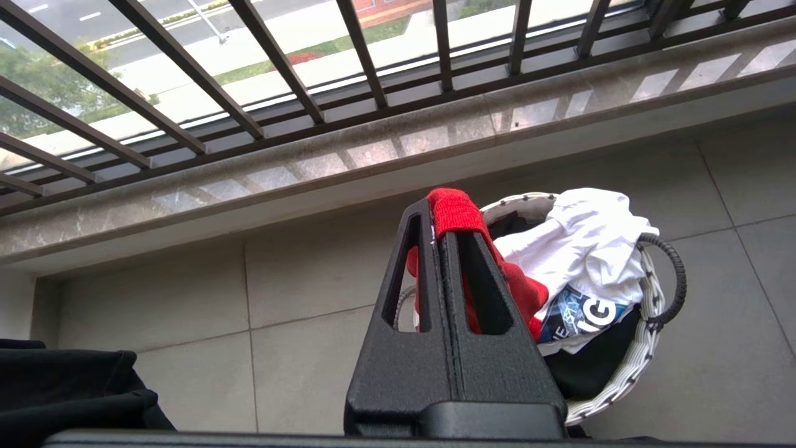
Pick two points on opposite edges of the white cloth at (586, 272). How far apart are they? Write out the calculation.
Actual size ≈ 20.8 cm
Opposite edges: (547, 216), (619, 320)
Size in pixels = √((619 - 547)² + (320 - 216)²) = 126 px
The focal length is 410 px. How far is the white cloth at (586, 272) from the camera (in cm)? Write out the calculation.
Depth = focal length · actual size / size in pixels = 410 · 20.8 / 126 = 67.7 cm
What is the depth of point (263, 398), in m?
1.060
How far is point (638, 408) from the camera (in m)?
0.930
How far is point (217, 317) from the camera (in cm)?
112.2
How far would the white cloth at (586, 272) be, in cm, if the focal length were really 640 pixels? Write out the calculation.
Depth = focal length · actual size / size in pixels = 640 · 20.8 / 126 = 105.7 cm
